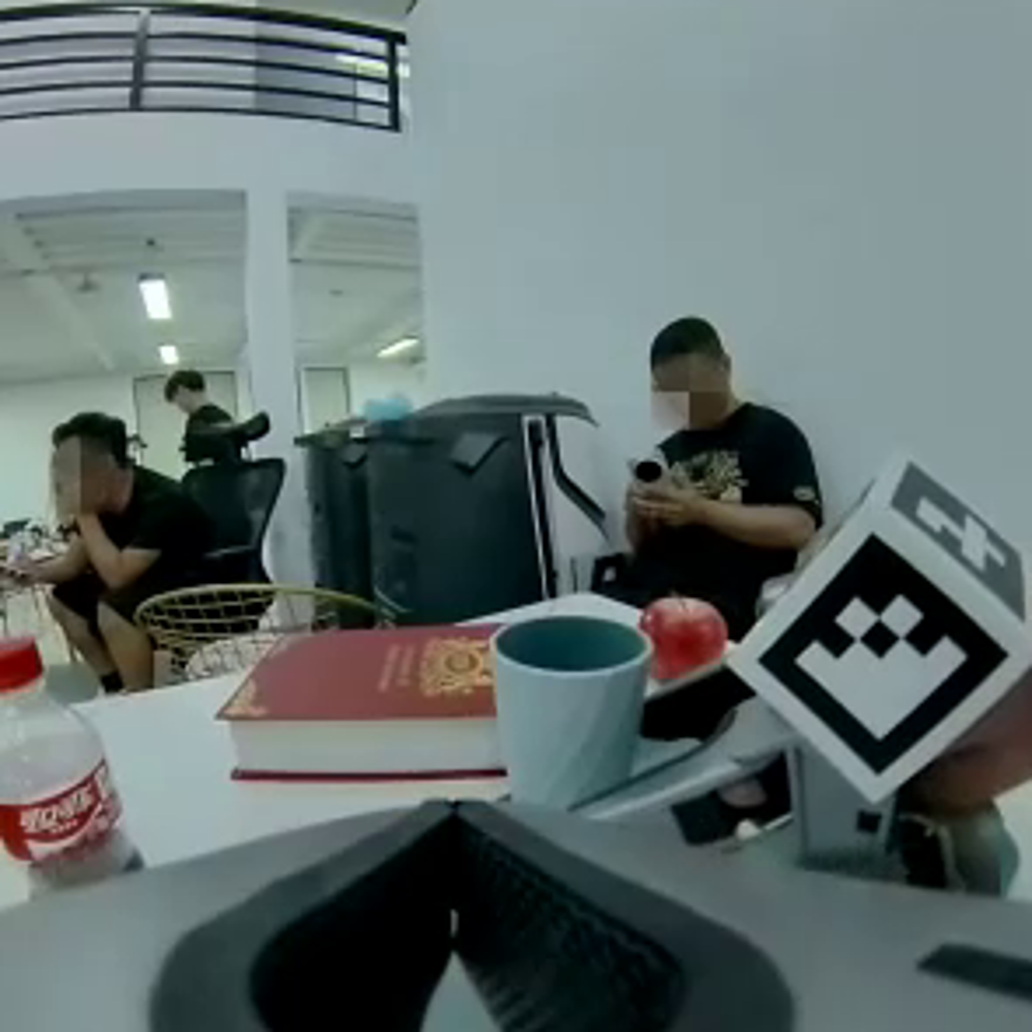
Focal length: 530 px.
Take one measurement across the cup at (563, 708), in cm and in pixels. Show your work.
Actual span ≈ 6.7 cm
Edges: (498, 708), (641, 708)
Span in the image = 641 - 498 = 143 px
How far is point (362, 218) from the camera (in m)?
3.013
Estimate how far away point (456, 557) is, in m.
1.425
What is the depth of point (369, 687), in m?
0.392
